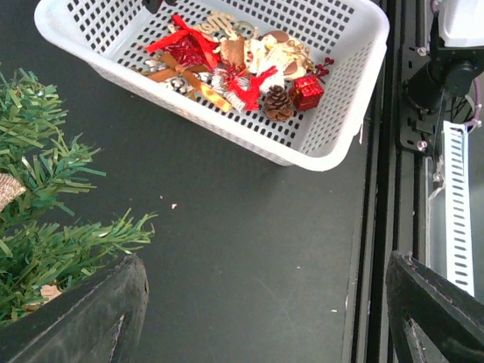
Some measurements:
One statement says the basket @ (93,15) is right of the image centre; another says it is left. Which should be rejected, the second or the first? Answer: The first.
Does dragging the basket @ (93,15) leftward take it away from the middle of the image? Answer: Yes.
